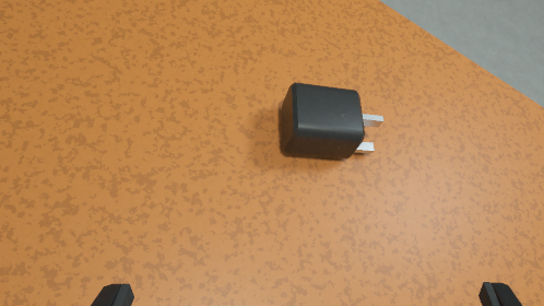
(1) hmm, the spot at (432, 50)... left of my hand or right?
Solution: right
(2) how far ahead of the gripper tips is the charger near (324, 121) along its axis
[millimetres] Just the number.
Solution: 152
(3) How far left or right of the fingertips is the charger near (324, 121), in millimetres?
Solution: right by 10
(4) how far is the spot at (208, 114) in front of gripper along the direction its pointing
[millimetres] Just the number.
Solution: 171
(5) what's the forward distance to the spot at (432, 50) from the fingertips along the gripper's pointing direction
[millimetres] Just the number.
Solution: 279
